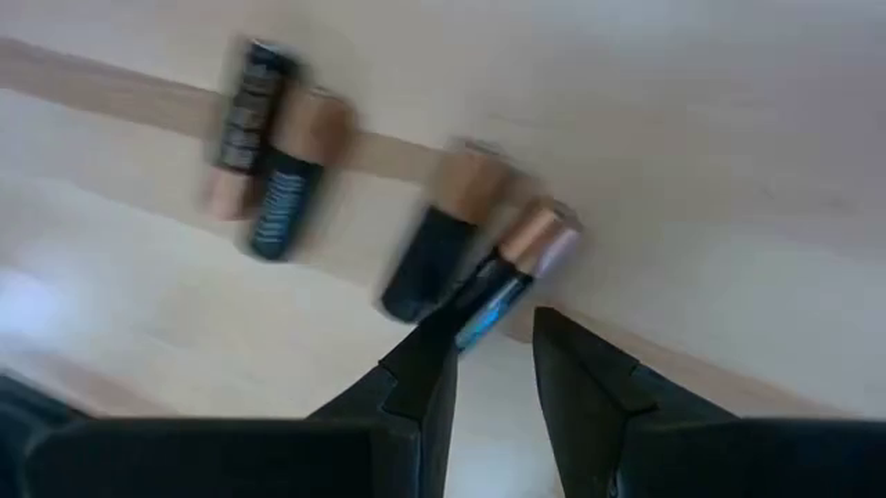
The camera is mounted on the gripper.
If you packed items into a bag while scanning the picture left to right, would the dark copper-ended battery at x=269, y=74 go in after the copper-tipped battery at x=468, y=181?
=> No
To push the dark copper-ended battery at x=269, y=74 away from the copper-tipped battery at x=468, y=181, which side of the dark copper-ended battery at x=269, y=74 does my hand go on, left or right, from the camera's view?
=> Right
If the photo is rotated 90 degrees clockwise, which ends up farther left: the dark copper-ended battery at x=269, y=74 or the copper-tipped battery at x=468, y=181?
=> The copper-tipped battery
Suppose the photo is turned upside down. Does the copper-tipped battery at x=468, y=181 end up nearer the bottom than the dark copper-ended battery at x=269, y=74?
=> No
